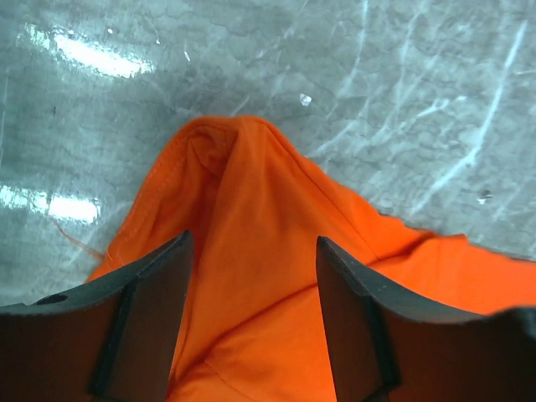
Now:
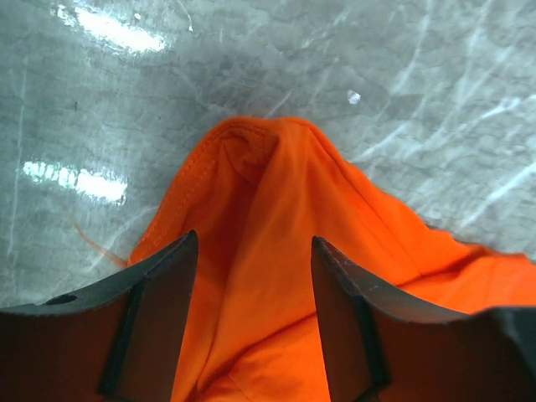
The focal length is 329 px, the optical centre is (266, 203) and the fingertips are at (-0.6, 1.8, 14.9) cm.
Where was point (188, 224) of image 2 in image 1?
[161, 216]
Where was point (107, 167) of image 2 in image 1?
[85, 165]
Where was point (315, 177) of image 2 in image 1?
[274, 169]
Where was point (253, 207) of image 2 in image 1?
[220, 198]
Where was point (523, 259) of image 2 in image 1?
[464, 239]
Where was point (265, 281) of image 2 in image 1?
[234, 268]
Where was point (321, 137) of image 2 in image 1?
[278, 135]
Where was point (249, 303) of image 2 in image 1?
[221, 289]
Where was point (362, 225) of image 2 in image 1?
[320, 214]
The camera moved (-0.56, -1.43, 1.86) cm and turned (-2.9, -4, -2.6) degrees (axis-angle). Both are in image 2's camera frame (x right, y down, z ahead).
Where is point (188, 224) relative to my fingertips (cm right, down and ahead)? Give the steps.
Match in image 1: (161, 216)
Lens distortion: small
Without the rotation = (161, 216) rotated by (2.9, 4, 2.6) degrees = (186, 195)
Shift in y = 195 − 224 = -29 px
Pixels from centre = 195 − 203 = -8 px
Depth = (focal length × move down − pixels from centre × move ahead) / shift = (329 × (-1.43) − (-8) × 1.86) / (-29) = (-470.47 − (-14.88)) / (-29) = -455.59 / (-29) = 15.7 cm
Right of the camera = (x − centre x) × depth / focal length = (188 − 266) × 15.7 / 329 = -3.7 cm
Down from the camera = (y − centre y) × depth / focal length = (224 − 203) × 15.7 / 329 = 1.0 cm
From the fingertips = (right, down, depth) − fingertips = (-3.7, 1.0, 15.7) − (-0.6, 1.8, 14.9) = (-3.1, -0.8, 0.8) cm
Between the fingers? maybe
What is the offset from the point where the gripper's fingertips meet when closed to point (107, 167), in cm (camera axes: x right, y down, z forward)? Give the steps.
Match in image 1: (85, 165)
Lens distortion: small
Without the rotation = (85, 165) rotated by (2.9, 4, 2.6) degrees = (115, 142)
Shift in y = 142 − 167 = -25 px
Pixels from centre = 142 − 203 = -61 px
Depth = (focal length × move down − pixels from centre × move ahead) / shift = (329 × (-1.43) − (-61) × 1.86) / (-25) = (-470.47 − (-113.46)) / (-25) = -357.01 / (-25) = 14.3 cm
Right of the camera = (x − centre x) × depth / focal length = (107 − 266) × 14.3 / 329 = -6.9 cm
Down from the camera = (y − centre y) × depth / focal length = (167 − 203) × 14.3 / 329 = -1.6 cm
From the fingertips = (right, down, depth) − fingertips = (-6.9, -1.6, 14.3) − (-0.6, 1.8, 14.9) = (-6.3, -3.4, -0.6) cm
Between the fingers? no
